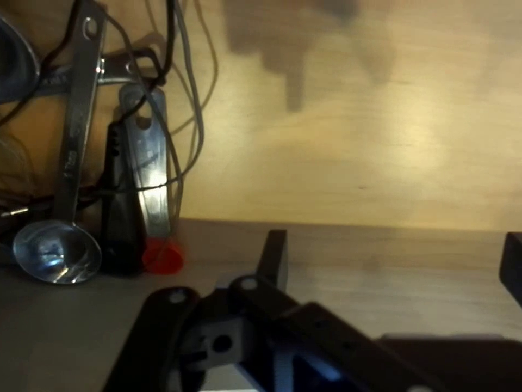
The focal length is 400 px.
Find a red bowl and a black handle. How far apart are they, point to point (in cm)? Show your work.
Red bowl: at (163, 258), depth ≈ 23.2 cm
Black handle: at (121, 218), depth ≈ 21.2 cm
Gap across the image ≈ 2.8 cm
Depth gap = 23.2 - 21.2 = 2.0 cm
Distance = sqrt(gap across the image^2 + depth gap^2) = sqrt(2.8^2 + 2.0^2) = 3.4 cm
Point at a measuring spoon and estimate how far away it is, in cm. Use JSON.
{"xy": [149, 163], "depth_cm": 20.4}
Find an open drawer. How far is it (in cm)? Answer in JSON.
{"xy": [359, 163], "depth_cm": 22.6}
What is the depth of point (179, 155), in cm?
21.1
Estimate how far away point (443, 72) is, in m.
0.201
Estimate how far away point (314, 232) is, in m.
0.249
